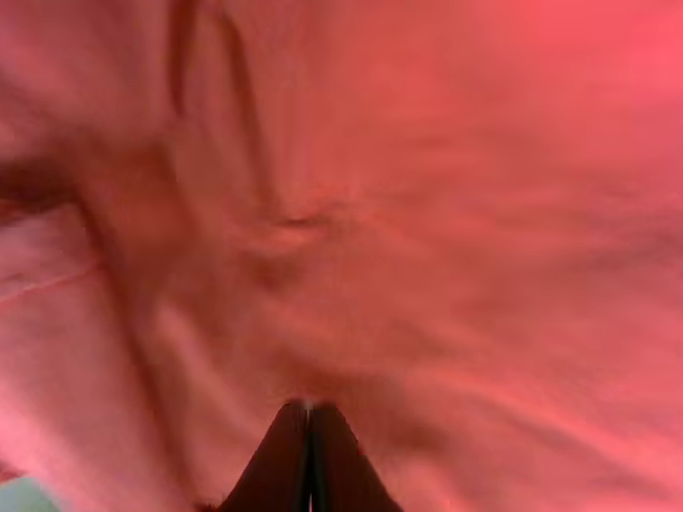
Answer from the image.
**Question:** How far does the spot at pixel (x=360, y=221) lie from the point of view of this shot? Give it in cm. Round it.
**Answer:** Roughly 16 centimetres.

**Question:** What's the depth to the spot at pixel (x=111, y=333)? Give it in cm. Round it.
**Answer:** Roughly 19 centimetres.

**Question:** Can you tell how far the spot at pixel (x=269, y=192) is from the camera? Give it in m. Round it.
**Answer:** Roughly 0.16 metres.

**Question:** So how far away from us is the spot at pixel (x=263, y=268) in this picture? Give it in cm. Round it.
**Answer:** Roughly 17 centimetres.

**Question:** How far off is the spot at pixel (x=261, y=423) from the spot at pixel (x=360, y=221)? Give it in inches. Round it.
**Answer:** Roughly 4 inches.

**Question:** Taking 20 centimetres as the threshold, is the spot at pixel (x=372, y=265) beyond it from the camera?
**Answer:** No.

